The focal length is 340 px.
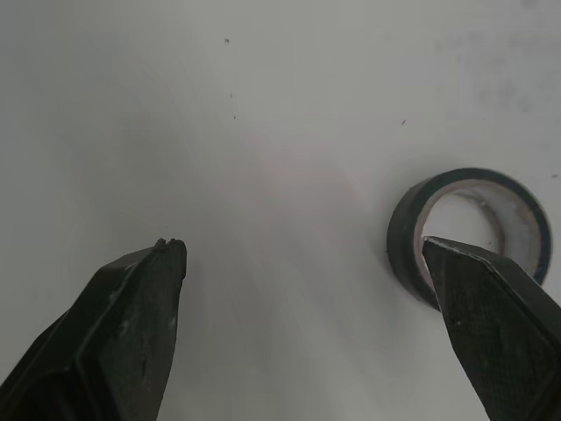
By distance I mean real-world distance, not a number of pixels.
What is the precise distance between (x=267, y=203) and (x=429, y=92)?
7.2 cm

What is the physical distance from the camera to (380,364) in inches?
4.34

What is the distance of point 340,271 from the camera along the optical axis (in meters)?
0.11

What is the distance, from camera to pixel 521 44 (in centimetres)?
13.1

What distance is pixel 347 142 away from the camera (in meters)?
0.12

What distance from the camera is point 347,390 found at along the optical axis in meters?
0.11

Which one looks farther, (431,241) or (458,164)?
(458,164)

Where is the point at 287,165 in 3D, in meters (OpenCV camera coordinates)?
(0.002, -0.016, 0.116)

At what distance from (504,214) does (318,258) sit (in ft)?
0.21

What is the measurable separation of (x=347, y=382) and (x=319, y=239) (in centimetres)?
4.7

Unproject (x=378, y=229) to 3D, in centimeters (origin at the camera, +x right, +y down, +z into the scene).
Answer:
(3.3, 0.6, 11.6)

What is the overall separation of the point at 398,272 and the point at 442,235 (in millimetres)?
22

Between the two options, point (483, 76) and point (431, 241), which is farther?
point (483, 76)

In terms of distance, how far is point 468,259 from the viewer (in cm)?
7.7

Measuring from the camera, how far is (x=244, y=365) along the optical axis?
4.26 inches

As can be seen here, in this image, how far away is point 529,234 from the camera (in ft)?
0.36

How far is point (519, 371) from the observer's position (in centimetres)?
6.2

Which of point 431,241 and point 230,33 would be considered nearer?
point 431,241

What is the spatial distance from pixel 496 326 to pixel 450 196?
6.1cm

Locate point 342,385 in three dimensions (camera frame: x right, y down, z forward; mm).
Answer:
(20, 56, 110)

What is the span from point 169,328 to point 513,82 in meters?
0.14
